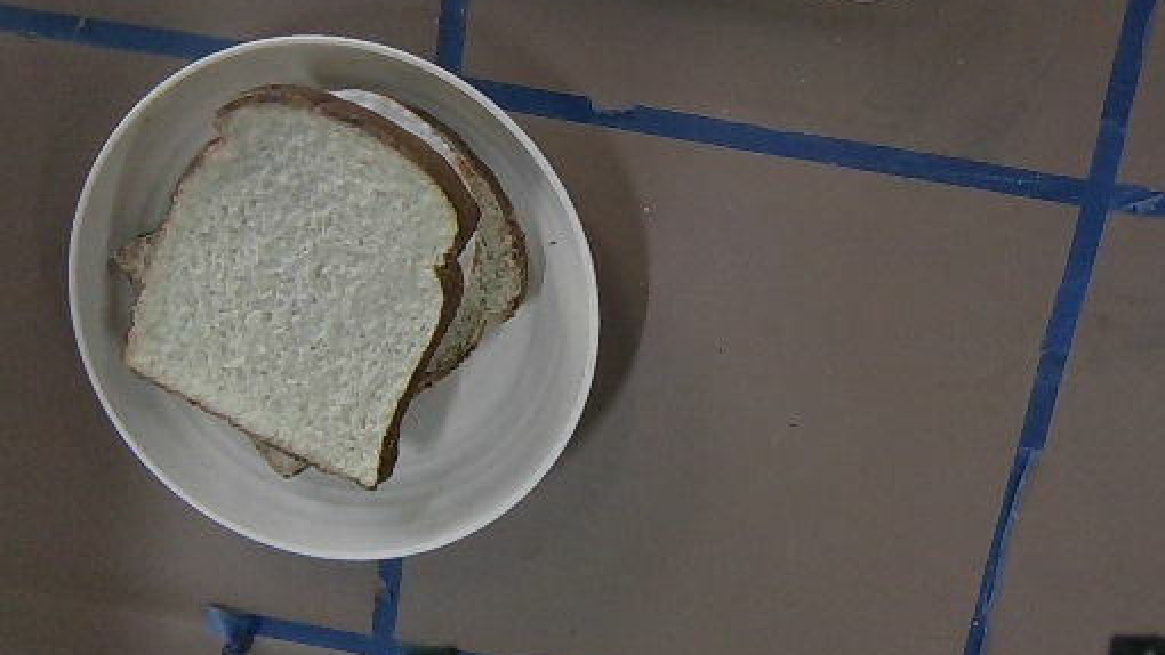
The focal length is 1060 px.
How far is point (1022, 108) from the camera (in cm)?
38.8
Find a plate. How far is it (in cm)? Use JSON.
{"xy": [489, 430], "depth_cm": 42.0}
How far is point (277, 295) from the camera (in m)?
0.376
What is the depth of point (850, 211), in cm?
39.9
